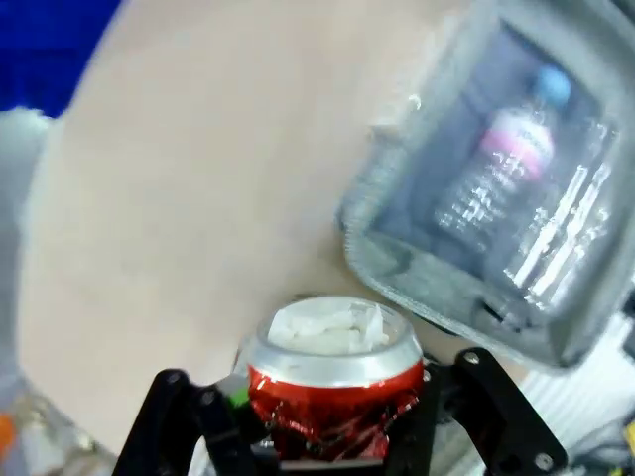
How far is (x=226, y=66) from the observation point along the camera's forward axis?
1.004 feet

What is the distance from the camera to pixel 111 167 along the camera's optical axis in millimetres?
334

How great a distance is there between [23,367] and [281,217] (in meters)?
0.49

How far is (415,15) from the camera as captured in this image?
10.99 inches

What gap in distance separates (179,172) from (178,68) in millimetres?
106

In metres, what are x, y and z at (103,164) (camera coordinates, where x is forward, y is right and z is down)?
(0.335, -0.231, -0.085)

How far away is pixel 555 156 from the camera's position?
274mm

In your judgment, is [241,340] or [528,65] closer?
[528,65]

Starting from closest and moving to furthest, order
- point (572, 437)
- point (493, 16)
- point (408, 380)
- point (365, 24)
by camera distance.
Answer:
point (408, 380) < point (493, 16) < point (365, 24) < point (572, 437)

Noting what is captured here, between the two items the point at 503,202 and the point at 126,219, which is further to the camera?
the point at 126,219

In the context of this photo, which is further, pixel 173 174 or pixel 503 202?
pixel 173 174

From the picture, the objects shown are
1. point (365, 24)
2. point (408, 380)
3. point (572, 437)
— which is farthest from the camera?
point (572, 437)

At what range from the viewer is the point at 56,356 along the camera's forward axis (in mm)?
389

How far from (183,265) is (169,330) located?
77mm

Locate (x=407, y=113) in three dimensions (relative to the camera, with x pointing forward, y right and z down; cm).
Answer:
(29.1, 7.7, -11.2)

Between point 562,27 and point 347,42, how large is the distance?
20.2cm

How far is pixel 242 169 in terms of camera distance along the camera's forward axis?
0.32 m

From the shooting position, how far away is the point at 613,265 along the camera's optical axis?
0.22 m

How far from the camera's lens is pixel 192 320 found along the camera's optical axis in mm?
349

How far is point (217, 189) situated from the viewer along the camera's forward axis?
325 mm

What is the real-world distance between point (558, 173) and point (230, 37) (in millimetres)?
334

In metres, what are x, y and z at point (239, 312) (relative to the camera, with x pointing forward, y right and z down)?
(0.341, -0.076, 0.068)

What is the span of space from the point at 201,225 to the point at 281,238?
0.259 ft
